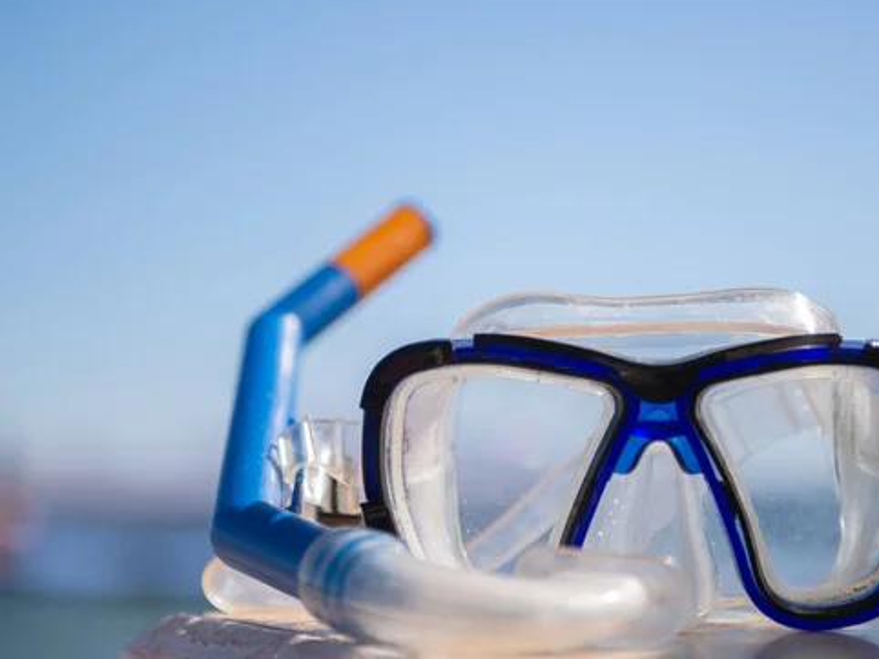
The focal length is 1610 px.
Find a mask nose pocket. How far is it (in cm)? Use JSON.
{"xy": [661, 521], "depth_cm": 48.4}
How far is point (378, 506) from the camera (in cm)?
47.0
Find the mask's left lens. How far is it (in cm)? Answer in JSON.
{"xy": [821, 473], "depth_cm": 49.3}
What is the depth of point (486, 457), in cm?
49.7
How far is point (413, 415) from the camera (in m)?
0.478
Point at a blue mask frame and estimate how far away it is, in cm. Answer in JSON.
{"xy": [690, 439], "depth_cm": 45.6}
